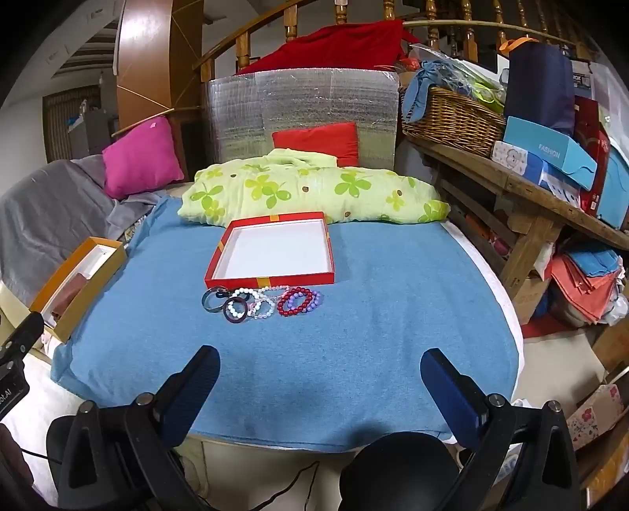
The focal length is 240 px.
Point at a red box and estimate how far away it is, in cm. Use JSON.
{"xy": [260, 243], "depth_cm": 59.6}
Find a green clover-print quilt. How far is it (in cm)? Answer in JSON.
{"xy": [280, 181], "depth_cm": 67.7}
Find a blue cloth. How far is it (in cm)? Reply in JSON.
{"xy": [330, 378], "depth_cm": 33.4}
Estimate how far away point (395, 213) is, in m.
0.661
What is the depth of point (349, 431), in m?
0.288
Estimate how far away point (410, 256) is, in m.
0.559
